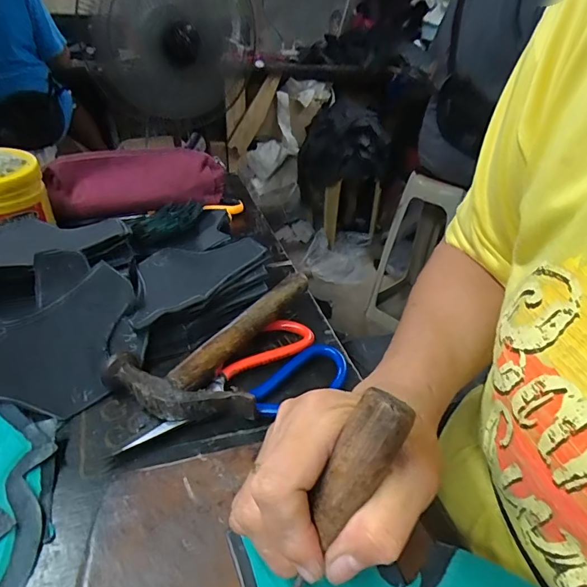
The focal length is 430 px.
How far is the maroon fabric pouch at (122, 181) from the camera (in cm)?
56.0
